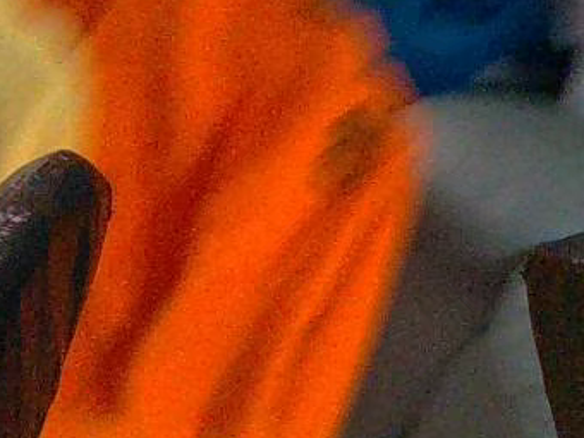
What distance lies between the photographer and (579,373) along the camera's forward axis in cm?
9.0

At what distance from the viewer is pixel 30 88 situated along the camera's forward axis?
10.27 inches

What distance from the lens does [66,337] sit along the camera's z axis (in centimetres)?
8.9

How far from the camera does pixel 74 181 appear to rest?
0.087m

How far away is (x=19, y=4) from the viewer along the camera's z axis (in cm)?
25.1

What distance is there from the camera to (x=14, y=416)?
0.232ft

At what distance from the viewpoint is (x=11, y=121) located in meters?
0.269

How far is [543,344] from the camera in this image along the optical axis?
0.100 m

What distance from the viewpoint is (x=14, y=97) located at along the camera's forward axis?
26.4 centimetres
